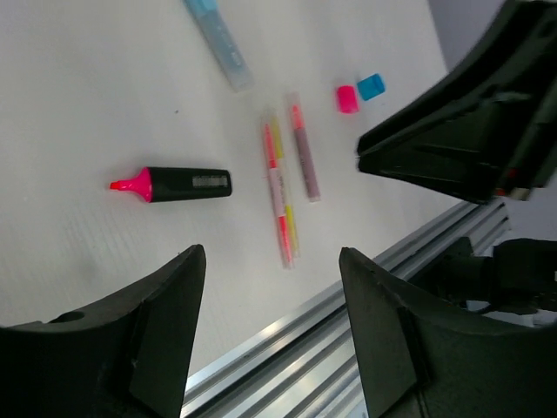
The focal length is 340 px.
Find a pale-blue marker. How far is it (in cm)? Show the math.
Pixel: (215, 30)
Opposite edges: (210, 47), (231, 35)
Size in pixels = √((231 − 210)² + (47 − 35)²) = 24 px
True size ≈ 2.3 cm
Distance = focal length × true size / size in pixels = 340 × 2.3 / 24 = 32.6 cm
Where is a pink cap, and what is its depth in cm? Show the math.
Pixel: (346, 97)
Opposite edges: (344, 85), (350, 113)
Size in pixels = √((350 − 344)² + (113 − 85)²) = 29 px
True size ≈ 3.5 cm
Distance = focal length × true size / size in pixels = 340 × 3.5 / 29 = 41.0 cm
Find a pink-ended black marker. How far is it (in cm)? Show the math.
Pixel: (157, 185)
Opposite edges: (110, 185), (231, 185)
Size in pixels = 231 − 110 = 121 px
True size ≈ 9.6 cm
Distance = focal length × true size / size in pixels = 340 × 9.6 / 121 = 27.0 cm
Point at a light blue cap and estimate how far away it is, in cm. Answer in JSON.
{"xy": [370, 87], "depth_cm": 43.5}
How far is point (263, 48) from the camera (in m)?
0.356
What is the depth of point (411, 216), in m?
0.487
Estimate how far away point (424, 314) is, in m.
0.077
